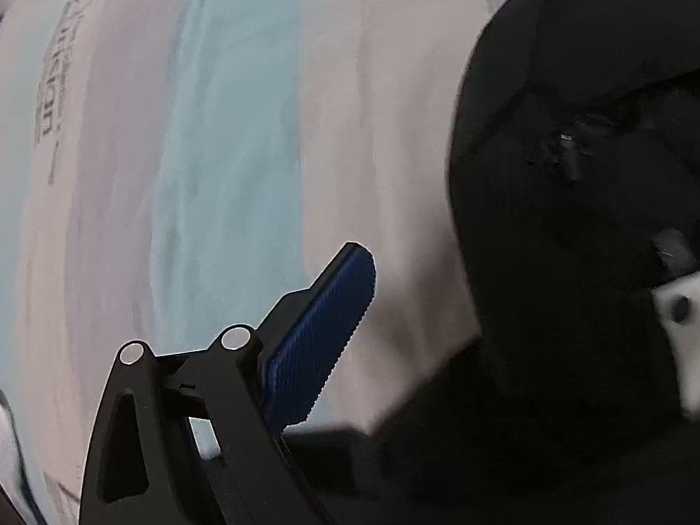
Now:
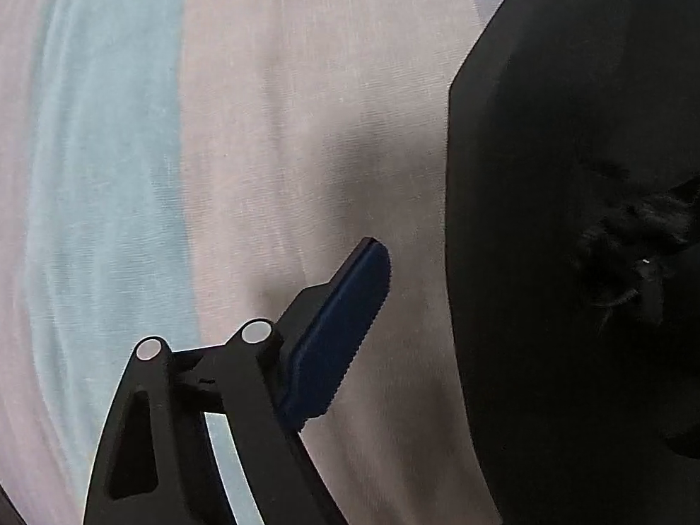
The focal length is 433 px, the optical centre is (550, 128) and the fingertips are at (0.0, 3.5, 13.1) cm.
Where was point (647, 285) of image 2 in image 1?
[568, 152]
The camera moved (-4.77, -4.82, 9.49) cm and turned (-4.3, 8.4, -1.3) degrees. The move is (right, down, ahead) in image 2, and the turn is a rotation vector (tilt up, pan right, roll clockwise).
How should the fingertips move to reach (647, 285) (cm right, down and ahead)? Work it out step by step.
Same point in image 1: (568, 152)
Lens distortion: small
Without the rotation = (568, 152) rotated by (4.3, -8.4, 1.3) degrees = (504, 119)
Shift in y = 119 - 285 = -166 px
Pixels from centre = 119 - 128 = -9 px
Depth = (focal length · move down - pixels from centre · move ahead) / shift = (433 · (-4.82) - (-9) · 9.49) / (-166) = (-2087.06 - (-85.41)) / (-166) = -2001.65 / (-166) = 12.1 cm
Right of the camera ≈ 2.9 cm
Down from the camera ≈ 4.7 cm
From the fingertips = (right, down, depth) - fingertips = (2.9, 4.7, 12.1) - (0.0, 3.5, 13.1) = (2.9, 1.2, -1.0) cm
If I closed now, would that point be between the fingertips? maybe
